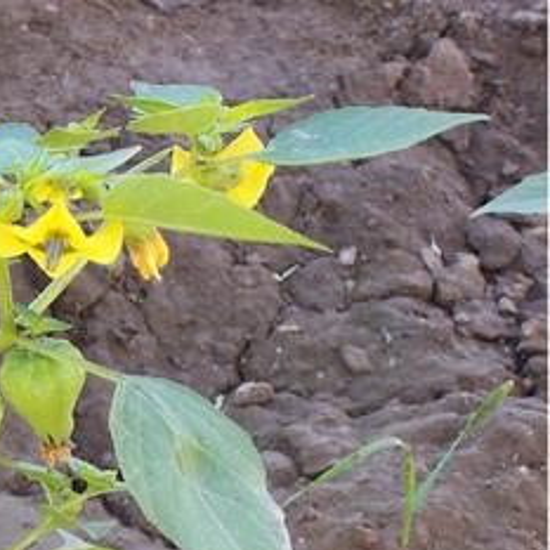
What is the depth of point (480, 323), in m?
0.966
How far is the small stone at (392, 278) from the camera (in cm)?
99.4
